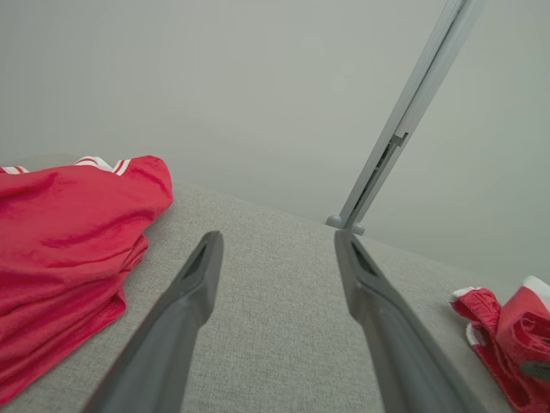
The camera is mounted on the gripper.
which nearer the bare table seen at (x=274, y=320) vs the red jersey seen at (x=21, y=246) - the red jersey
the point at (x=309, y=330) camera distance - 23 centimetres
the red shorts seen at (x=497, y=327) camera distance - 25 centimetres
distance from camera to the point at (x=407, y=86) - 61 centimetres
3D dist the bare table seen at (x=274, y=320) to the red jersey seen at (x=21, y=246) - 17 centimetres
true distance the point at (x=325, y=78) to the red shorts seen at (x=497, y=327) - 54 centimetres
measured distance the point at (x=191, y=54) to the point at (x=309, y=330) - 61 centimetres
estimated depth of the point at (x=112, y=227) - 21 centimetres
